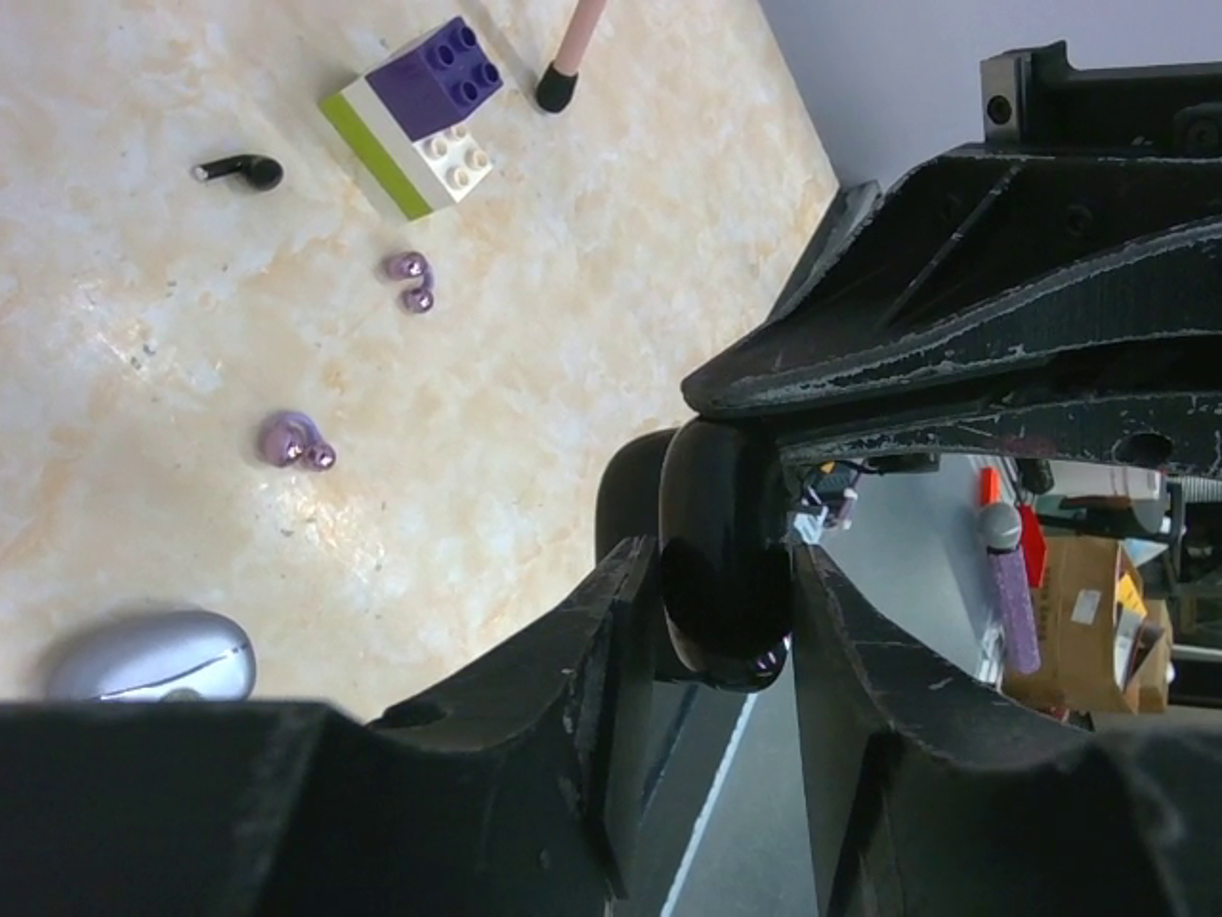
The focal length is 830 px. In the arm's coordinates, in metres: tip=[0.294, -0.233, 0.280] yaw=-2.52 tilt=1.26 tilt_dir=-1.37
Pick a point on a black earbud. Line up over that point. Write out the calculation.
Black earbud: pixel (262, 170)
Spot straight below the gripper: (717, 565)
Gap right in the picture ≈ 0.009 m (measured parallel to the ground, though from here the point appears left of the landing spot)
Gap up in the picture ≈ 0.173 m
Picture right, in the arm's axes = (cos(yaw), sin(yaw)) = (cos(-2.52), sin(-2.52)) = (-0.813, -0.582)
Picture up, in the arm's axes = (-sin(yaw), cos(yaw)) = (0.582, -0.813)
Move = gap right × picture right + gap up × picture up = 0.009 × (-0.813, -0.582) + 0.173 × (0.582, -0.813) = (0.093, -0.146) m
Target = tip + move = (0.294, -0.233) + (0.093, -0.146) = (0.387, -0.379) m
Distance to move = √(0.093² + (-0.146)²) = 0.173 m
Lined up before moving (within 0.02 m)? 0.173 ≥ 0.02, so no
